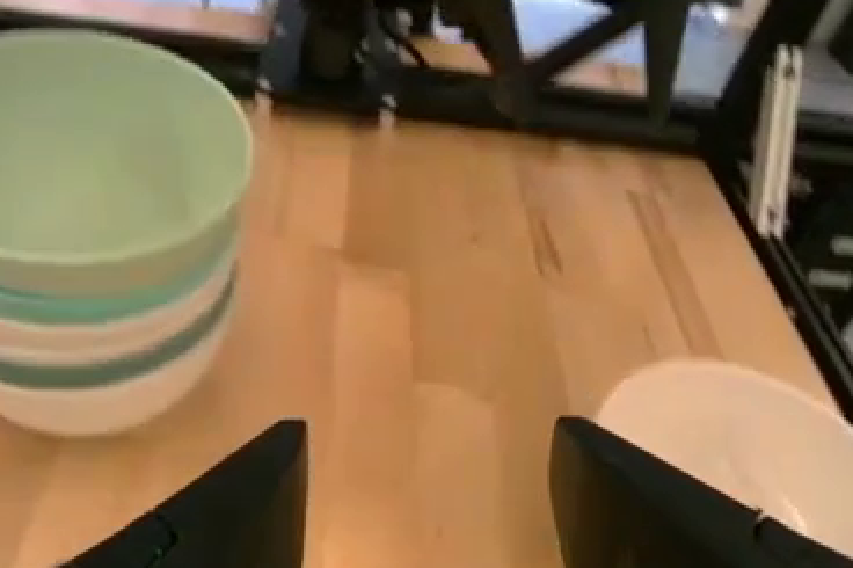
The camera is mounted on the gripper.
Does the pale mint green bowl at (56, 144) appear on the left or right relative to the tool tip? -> Left
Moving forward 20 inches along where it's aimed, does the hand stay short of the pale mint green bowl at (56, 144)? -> No
